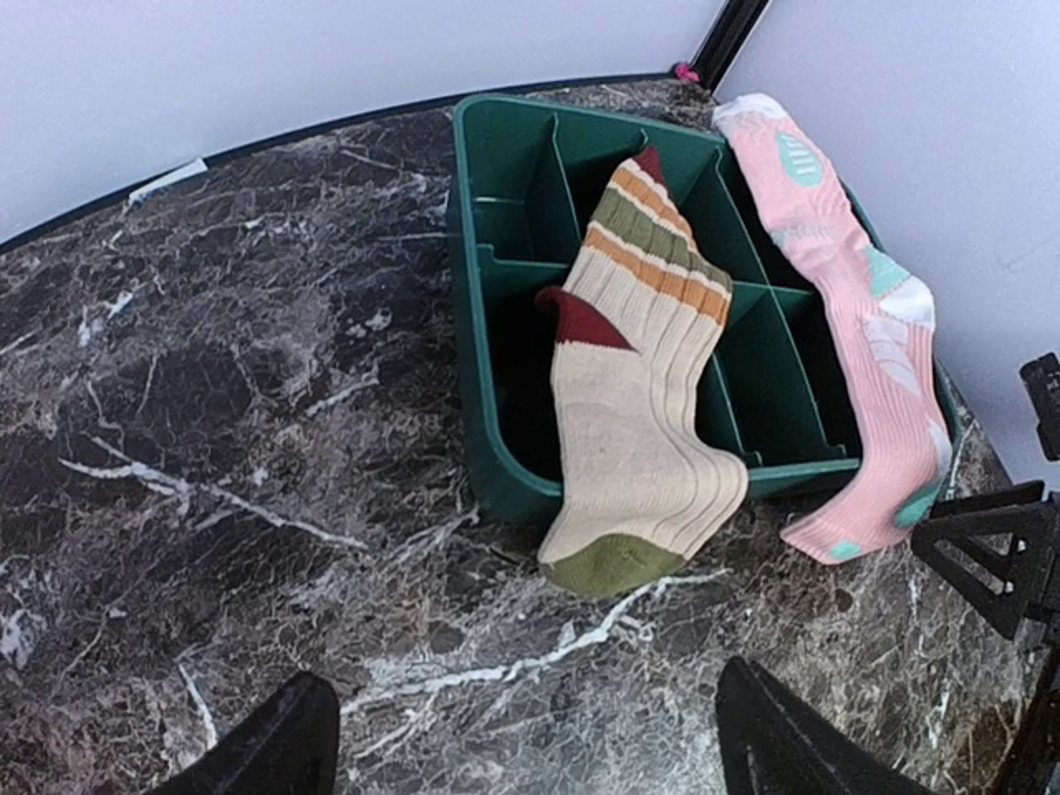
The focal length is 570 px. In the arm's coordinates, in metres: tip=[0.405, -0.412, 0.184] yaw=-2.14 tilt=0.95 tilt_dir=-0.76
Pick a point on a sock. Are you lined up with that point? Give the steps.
Sock: pixel (881, 307)
Going straight down, the gripper lands at: (429, 691)
Error right in the image ≈ 0.263 m
Error up in the image ≈ 0.203 m
Image right, in the arm's axes = (cos(yaw), sin(yaw)) = (cos(-2.14), sin(-2.14)) = (-0.539, -0.842)
Image up, in the arm's axes = (-sin(yaw), cos(yaw)) = (0.842, -0.539)
Move = error right × image right + error up × image up = 0.263 × (-0.539, -0.842) + 0.203 × (0.842, -0.539) = (0.029, -0.331) m
Goal = tip + move = (0.405, -0.412) + (0.029, -0.331) = (0.434, -0.743) m
Distance to move = √(0.029² + (-0.331)²) = 0.332 m
Lined up (within 0.02 m)? 0.332 ≥ 0.02, so no
